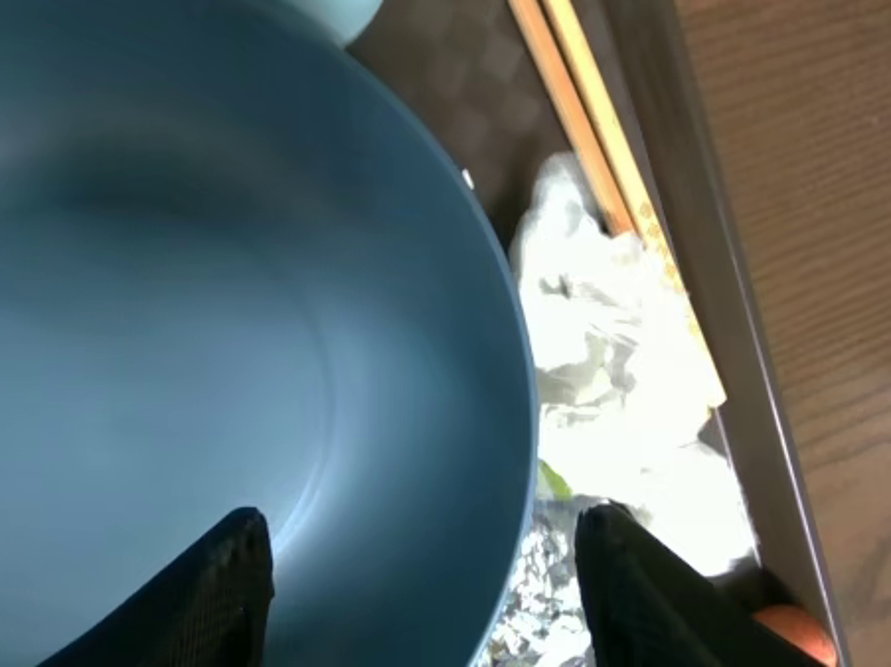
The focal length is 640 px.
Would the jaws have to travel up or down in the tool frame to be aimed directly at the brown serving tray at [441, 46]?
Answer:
up
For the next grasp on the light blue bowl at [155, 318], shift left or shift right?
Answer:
left
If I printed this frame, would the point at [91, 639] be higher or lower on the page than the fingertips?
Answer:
Lower.
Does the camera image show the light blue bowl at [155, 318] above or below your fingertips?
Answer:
Above.
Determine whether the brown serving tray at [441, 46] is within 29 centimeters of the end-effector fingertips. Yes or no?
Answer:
Yes.
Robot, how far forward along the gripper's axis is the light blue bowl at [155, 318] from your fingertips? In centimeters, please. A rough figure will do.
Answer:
8
